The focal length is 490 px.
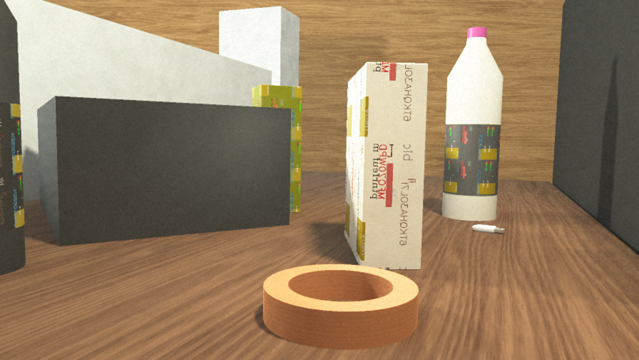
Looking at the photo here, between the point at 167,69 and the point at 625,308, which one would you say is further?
the point at 167,69

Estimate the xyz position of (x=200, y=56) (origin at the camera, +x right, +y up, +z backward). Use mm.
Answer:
(-357, 370, -1452)

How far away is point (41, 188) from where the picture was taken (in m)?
0.85

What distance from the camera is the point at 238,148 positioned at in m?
0.66

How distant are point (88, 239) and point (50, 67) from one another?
1.863ft

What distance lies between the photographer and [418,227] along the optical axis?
478 mm

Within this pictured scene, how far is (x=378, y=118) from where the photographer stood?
18.38 inches

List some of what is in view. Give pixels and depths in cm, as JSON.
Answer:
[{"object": "bottle", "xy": [473, 133], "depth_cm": 77.2}, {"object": "box", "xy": [386, 164], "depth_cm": 47.1}, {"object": "plug", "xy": [488, 228], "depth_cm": 68.0}]

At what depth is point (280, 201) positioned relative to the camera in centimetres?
70.5

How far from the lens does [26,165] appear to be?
93.5cm

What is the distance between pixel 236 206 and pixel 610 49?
0.68m

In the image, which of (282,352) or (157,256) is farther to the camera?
(157,256)

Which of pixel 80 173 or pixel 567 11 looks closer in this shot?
pixel 80 173

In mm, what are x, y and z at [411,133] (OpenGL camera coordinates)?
(89, 45, -470)

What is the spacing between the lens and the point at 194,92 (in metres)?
1.43

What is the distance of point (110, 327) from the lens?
12.82 inches

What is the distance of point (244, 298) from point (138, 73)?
3.211 ft

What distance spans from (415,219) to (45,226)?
0.52 metres
